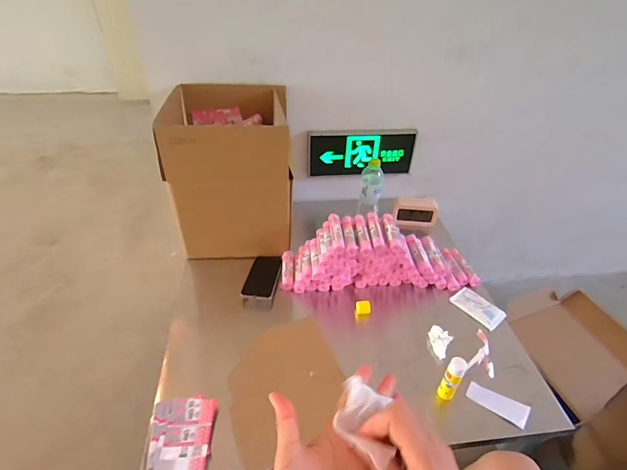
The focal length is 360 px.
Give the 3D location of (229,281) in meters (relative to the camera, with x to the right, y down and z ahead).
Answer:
(-0.228, 0.126, 0.984)

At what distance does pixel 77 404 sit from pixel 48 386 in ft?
0.607

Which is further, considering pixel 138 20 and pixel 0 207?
pixel 0 207

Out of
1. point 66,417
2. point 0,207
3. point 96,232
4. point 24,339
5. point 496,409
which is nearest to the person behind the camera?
point 496,409

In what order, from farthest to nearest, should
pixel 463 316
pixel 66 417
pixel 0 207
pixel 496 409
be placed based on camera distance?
pixel 0 207, pixel 66 417, pixel 463 316, pixel 496 409

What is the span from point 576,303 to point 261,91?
4.757ft

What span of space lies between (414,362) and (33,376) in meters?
1.330

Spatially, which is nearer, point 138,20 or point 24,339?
point 138,20

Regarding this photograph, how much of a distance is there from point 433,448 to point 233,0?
101.4 centimetres

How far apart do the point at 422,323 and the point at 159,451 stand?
0.653 meters

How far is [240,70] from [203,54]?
0.103 metres

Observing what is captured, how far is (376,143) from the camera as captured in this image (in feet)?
3.793

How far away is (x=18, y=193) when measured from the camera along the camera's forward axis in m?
2.132

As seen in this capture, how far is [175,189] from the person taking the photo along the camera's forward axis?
867 mm

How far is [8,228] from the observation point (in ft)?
6.424

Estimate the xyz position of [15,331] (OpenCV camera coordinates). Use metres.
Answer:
(-1.183, 0.382, 1.443)

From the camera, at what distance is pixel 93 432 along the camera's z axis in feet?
3.593

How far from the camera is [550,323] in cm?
151.0

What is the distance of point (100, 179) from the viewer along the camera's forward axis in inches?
97.54

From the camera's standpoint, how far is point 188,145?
2.689ft

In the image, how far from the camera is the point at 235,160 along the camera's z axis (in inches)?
33.87

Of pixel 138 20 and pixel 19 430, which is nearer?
pixel 138 20

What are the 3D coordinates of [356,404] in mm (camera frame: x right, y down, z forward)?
(38, 150, 320)
